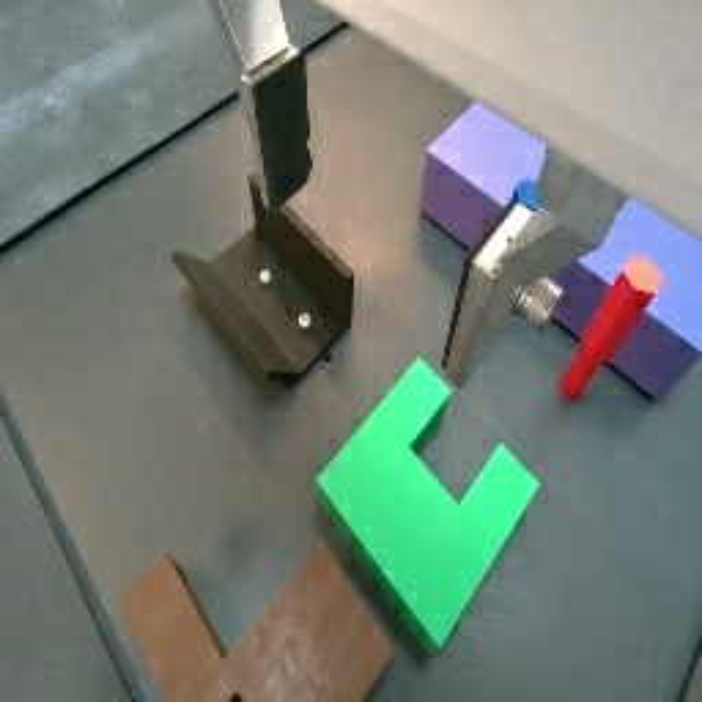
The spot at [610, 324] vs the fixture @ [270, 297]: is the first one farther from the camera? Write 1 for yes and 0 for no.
0
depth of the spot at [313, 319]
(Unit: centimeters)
35.0 cm.
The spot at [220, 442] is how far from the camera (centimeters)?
31.1 cm.
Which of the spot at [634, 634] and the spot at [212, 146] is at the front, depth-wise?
The spot at [634, 634].
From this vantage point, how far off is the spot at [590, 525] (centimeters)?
28.5 cm.
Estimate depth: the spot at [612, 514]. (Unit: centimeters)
28.8 cm.
